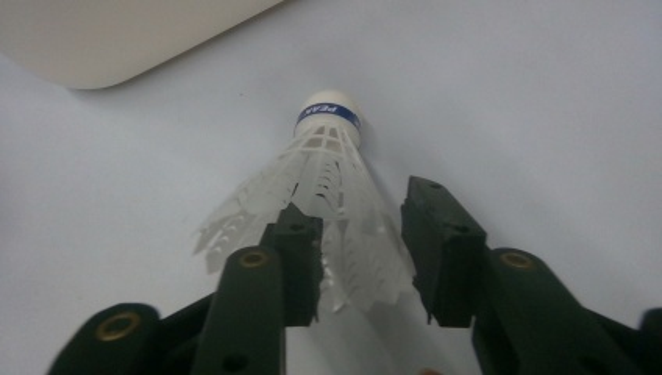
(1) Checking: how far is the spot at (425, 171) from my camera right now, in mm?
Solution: 149
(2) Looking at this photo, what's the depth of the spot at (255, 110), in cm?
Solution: 15.8
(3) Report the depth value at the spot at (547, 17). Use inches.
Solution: 7.1
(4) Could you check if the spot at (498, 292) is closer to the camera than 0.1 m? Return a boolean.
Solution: true
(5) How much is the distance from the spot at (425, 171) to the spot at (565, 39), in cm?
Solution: 11.0
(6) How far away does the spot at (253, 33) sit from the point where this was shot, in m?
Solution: 0.173
